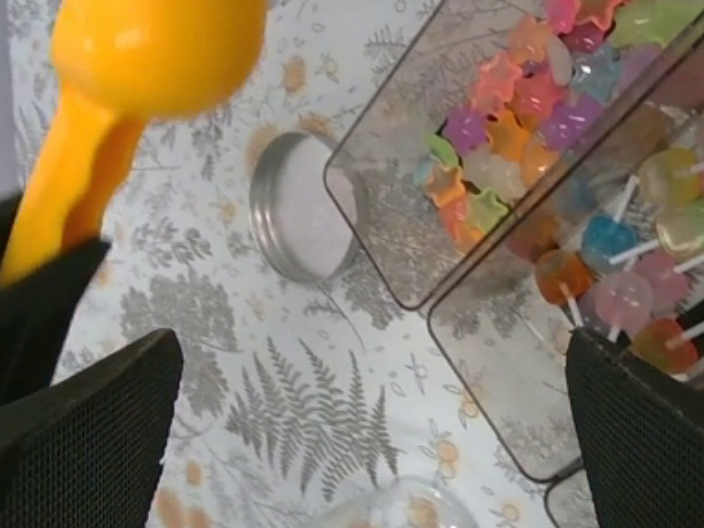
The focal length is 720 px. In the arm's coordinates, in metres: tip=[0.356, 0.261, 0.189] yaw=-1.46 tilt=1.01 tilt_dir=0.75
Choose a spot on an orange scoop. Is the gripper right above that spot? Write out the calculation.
Orange scoop: at (160, 22)
Going straight down, the gripper lands at: (681, 262)
Offset right in the picture ≈ -0.079 m
Offset up in the picture ≈ 0.075 m
Picture right, in the arm's axes = (cos(yaw), sin(yaw)) = (cos(-1.46), sin(-1.46)) = (0.111, -0.994)
Picture up, in the arm's axes = (-sin(yaw), cos(yaw)) = (0.994, 0.111)
Move = offset right × picture right + offset up × picture up = -0.079 × (0.111, -0.994) + 0.075 × (0.994, 0.111) = (0.066, 0.087) m
Target = tip + move = (0.356, 0.261) + (0.066, 0.087) = (0.422, 0.348) m
Length of the move = √(0.066² + 0.087²) = 0.109 m
Lined up (within 0.02 m)? 0.109 ≥ 0.02, so no
